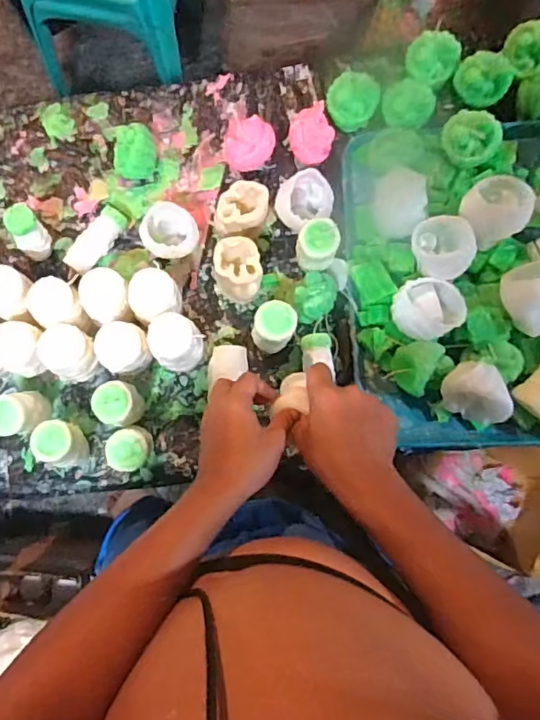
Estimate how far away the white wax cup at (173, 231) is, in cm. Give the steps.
Edge pixels: (138, 232), (199, 232)
Real span ~ 8.5 cm
Apparent span = 199 - 138 = 61 px
Focal length ~ 550 px
Depth = focal length * real span / apparent span = 550 * 8.5 / 61 = 76.6 cm
